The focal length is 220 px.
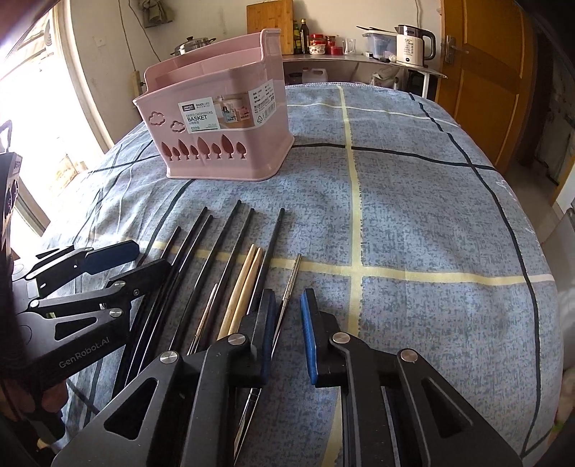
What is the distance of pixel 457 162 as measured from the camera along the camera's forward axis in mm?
196

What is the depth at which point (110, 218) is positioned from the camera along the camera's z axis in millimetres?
203

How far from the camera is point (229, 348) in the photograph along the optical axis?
71 mm

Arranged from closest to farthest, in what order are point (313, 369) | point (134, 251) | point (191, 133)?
point (313, 369) < point (134, 251) < point (191, 133)

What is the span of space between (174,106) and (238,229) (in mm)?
133

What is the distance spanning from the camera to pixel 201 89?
0.14 metres

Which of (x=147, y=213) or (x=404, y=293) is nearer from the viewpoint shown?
(x=404, y=293)

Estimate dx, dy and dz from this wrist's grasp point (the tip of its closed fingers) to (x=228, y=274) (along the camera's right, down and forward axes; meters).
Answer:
(-0.039, -0.014, 0.013)

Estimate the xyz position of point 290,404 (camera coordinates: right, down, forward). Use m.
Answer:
(0.002, 0.084, 0.091)

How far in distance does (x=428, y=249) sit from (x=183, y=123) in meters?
0.23

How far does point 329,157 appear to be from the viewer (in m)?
0.21

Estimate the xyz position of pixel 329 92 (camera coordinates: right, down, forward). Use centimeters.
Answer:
(8.7, -29.8, 36.6)

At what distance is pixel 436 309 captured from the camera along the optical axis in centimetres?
10.8

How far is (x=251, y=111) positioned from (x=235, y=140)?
3.3 cm

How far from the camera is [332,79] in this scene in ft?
3.81

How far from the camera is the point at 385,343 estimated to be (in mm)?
103

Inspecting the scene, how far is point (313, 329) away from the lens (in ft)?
0.28

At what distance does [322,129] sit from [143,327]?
0.28 m

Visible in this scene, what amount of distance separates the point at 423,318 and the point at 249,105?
193 mm

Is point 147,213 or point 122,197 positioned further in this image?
point 122,197

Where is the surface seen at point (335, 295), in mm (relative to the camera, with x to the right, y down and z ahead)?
(29, 32, 125)

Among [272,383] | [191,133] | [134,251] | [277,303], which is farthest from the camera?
[191,133]

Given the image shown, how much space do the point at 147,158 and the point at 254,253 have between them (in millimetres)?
274

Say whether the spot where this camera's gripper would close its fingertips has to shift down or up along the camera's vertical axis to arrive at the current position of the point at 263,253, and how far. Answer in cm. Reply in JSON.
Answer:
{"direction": "up", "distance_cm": 2.8}

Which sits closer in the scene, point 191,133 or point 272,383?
point 272,383

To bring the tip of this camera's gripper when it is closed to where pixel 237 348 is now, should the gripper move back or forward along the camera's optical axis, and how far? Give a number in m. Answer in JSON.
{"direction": "back", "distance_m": 0.058}

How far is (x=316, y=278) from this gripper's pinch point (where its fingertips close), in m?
0.02
